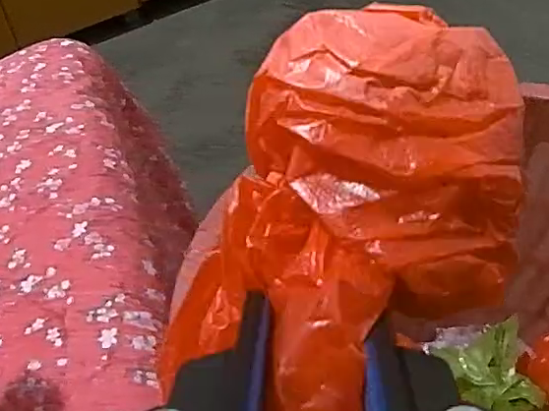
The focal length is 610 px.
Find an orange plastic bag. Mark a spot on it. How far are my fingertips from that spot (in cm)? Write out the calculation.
Where the fingertips would meet: pixel (320, 329), depth ~ 12.9 cm
Orange plastic bag: pixel (379, 197), depth ~ 11.1 cm
Ahead = object depth - fingertip depth = 11.1 - 12.9 = -1.8 cm
Right of the fingertips ~ 1.1 cm
Down from the fingertips ~ -3.0 cm
Total distance = sqrt(ahead**2 + right**2 + down**2) = sqrt((-1.8)**2 + 1.1**2 + (-3.0)**2) = 3.7 cm
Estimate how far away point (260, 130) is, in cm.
12.4
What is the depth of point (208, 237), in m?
0.272
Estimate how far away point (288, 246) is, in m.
0.114
